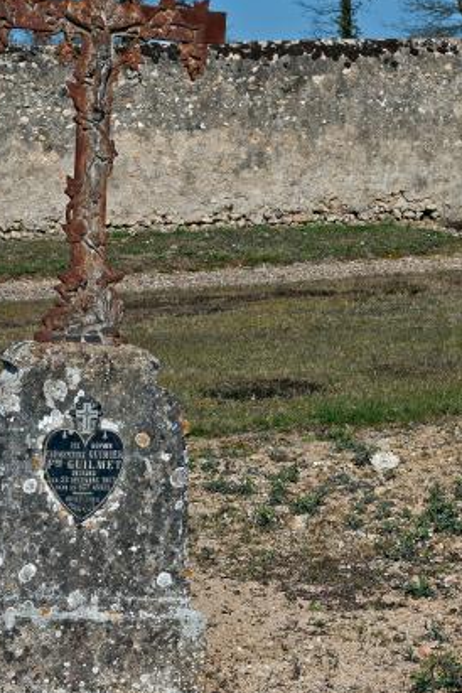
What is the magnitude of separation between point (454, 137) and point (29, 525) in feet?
69.3

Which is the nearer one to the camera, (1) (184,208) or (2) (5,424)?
(2) (5,424)

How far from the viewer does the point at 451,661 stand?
6896mm

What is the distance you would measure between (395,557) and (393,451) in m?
1.69

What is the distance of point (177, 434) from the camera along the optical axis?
668 cm

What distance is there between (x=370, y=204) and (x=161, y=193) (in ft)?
10.6

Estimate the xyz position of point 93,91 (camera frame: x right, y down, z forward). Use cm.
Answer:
(-53, -98, 682)

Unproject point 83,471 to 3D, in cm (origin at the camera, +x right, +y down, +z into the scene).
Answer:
(-55, 47, 660)

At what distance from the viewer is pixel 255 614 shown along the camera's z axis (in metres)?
7.54

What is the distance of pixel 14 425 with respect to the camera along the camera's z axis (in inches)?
258

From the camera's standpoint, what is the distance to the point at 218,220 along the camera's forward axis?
26631 mm

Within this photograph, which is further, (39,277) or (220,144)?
(220,144)

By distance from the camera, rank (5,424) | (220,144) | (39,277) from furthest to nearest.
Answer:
(220,144)
(39,277)
(5,424)

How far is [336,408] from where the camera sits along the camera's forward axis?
11009mm

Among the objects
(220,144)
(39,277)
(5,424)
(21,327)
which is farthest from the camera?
(220,144)

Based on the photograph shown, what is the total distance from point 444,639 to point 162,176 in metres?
19.5

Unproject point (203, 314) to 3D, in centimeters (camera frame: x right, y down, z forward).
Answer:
(-27, -31, 1722)

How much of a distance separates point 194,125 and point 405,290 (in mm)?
8193

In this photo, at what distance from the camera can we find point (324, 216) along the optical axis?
1058 inches

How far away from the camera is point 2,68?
25481mm

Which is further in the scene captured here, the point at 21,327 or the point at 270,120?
the point at 270,120

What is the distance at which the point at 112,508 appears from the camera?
6.63 metres

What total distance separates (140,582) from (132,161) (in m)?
19.9
